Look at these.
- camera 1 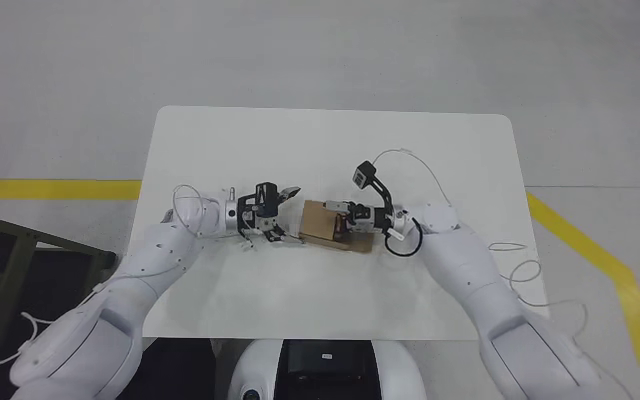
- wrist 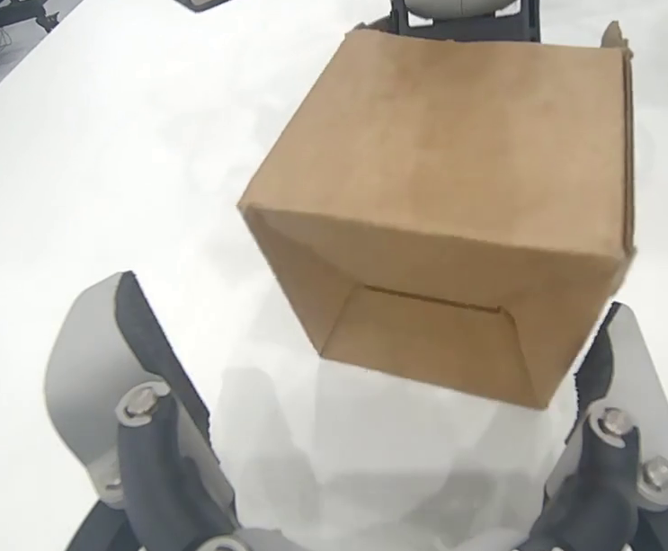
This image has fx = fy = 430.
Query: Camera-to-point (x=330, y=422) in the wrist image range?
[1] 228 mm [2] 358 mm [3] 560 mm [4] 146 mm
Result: [4] 146 mm
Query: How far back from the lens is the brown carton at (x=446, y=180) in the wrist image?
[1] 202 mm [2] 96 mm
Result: [2] 96 mm
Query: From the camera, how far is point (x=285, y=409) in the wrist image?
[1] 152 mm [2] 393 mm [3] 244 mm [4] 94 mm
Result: [1] 152 mm
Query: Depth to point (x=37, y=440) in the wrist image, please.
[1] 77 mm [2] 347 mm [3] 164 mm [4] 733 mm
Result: [3] 164 mm
